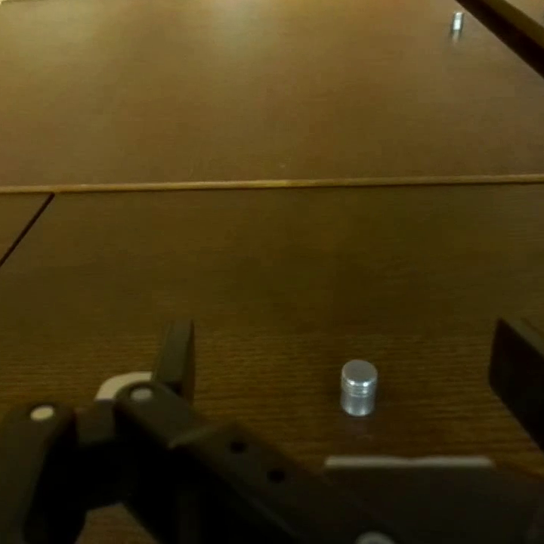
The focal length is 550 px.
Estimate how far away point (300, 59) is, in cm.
54.1
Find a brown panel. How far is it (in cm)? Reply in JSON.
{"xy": [207, 99], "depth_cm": 46.6}
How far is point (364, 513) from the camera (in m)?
0.075
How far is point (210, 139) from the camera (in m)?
0.396
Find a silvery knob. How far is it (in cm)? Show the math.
Position in the image: (360, 386)
Edges: (359, 360), (359, 417)
Span in pixels = 417 - 360 = 57 px
Physical span ~ 2.0 cm
Distance = focal length * physical span / span in pixels = 550 * 2.0 / 57 = 19.3 cm
